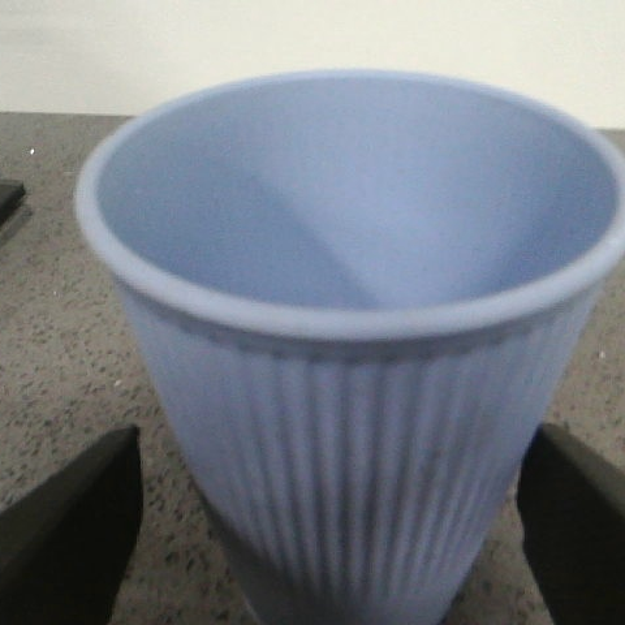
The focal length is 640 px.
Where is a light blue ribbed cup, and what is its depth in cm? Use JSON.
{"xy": [358, 261], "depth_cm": 13.5}
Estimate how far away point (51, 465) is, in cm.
18.9
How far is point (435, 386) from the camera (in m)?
0.073
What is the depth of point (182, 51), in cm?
37.5
